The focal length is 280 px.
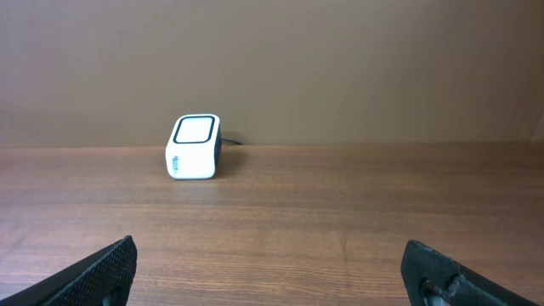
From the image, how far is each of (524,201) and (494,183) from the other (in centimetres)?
5.2

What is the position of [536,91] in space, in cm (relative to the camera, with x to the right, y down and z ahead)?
(52.9, -12.0, 54.2)

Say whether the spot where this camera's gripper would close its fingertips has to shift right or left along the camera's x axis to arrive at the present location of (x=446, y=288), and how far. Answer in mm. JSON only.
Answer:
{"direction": "right", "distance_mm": 47}

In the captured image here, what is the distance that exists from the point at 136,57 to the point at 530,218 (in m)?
0.727

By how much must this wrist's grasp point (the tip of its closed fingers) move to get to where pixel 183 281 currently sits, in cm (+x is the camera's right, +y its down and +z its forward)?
(-9.6, 11.0, 21.1)

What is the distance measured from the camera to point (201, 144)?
49.9 centimetres

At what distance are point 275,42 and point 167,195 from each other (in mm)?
351

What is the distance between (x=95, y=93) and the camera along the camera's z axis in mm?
615

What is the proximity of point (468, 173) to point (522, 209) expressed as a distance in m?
0.102

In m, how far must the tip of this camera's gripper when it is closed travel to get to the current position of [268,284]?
0.231

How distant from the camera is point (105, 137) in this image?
66.5 centimetres

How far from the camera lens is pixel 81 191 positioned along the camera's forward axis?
48.8 centimetres

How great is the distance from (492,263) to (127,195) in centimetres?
52.5

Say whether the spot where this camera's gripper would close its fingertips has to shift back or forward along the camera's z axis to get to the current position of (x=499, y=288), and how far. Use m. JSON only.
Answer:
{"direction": "back", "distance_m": 0.032}

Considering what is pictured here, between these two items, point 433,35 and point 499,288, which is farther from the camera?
point 433,35

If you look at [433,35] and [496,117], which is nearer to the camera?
[433,35]

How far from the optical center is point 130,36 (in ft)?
1.819

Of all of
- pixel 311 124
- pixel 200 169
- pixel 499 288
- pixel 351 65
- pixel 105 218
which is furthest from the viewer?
pixel 311 124

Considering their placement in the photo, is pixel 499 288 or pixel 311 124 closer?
pixel 499 288

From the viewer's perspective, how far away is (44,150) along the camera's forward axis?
2.189 feet

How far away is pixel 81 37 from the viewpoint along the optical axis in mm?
564

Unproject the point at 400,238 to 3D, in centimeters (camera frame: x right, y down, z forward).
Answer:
(16.8, 11.1, 35.1)

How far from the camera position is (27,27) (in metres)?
0.562

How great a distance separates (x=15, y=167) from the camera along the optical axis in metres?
0.587

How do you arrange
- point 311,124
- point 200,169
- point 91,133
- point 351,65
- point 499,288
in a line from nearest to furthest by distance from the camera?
point 499,288, point 200,169, point 351,65, point 311,124, point 91,133

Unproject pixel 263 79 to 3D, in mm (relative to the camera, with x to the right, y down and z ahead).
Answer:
(-13, -151, 573)

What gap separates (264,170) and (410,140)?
338 millimetres
